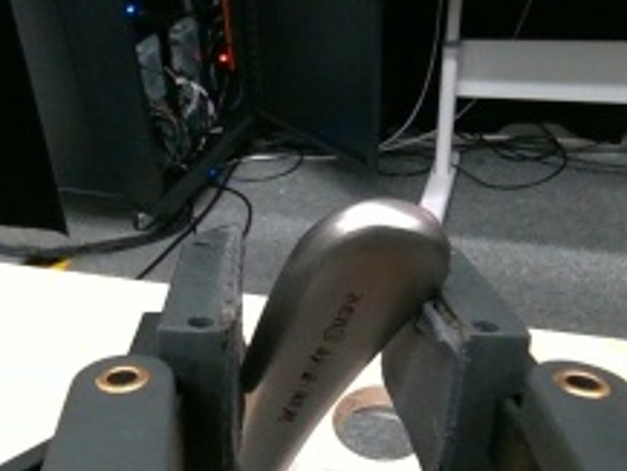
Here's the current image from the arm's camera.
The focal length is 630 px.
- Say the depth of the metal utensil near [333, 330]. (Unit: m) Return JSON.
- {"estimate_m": 0.09}
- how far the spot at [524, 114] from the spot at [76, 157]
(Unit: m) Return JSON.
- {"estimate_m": 1.33}
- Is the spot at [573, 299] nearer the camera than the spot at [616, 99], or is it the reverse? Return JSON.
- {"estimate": "spot at [573, 299]"}
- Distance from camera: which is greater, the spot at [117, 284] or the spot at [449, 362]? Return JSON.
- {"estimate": "spot at [117, 284]"}
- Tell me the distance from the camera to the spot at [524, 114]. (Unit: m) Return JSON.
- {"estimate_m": 1.99}
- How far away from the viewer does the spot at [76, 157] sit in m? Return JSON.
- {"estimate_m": 1.54}
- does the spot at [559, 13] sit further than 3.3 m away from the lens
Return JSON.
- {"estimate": false}
